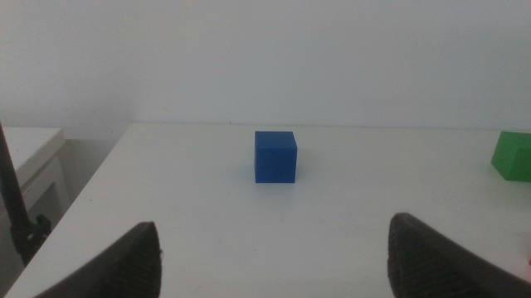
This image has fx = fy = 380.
how far till the fingertips are even with the blue cube at (x=275, y=156)
Give it in m. A rough figure will do. Number only.
=> 0.33
